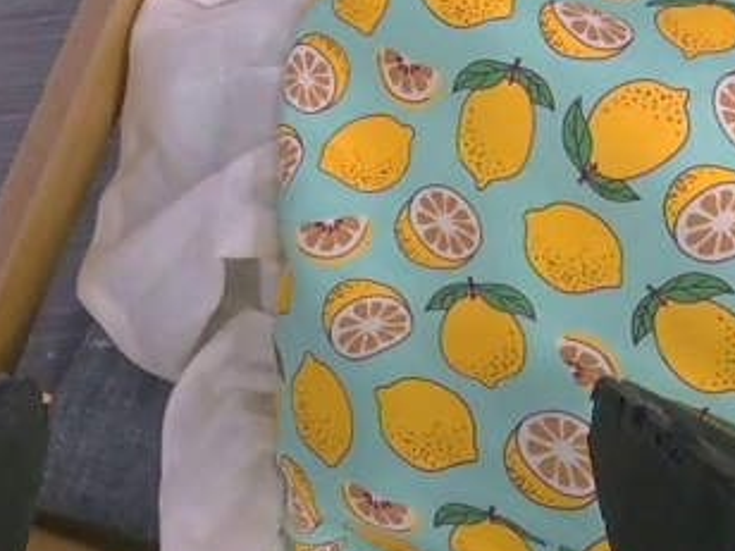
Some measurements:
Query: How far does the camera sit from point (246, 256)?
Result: 0.236 m
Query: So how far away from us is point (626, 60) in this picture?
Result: 0.201 m
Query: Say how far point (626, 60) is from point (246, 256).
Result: 0.101 m
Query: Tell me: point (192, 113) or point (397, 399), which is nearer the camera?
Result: Point (397, 399)
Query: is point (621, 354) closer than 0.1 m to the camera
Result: No
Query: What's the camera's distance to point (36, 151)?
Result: 0.247 m
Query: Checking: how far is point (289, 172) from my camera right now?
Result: 0.223 m
